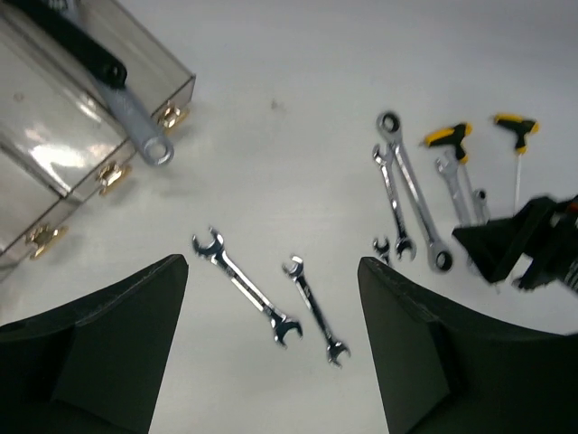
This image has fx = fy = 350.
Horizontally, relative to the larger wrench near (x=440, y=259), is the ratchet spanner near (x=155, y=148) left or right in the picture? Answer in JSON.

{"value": "left"}

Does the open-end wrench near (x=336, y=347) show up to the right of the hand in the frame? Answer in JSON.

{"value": true}

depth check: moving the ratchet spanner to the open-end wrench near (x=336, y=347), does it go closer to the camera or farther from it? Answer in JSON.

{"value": "farther"}

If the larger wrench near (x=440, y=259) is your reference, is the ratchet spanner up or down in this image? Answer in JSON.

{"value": "up"}

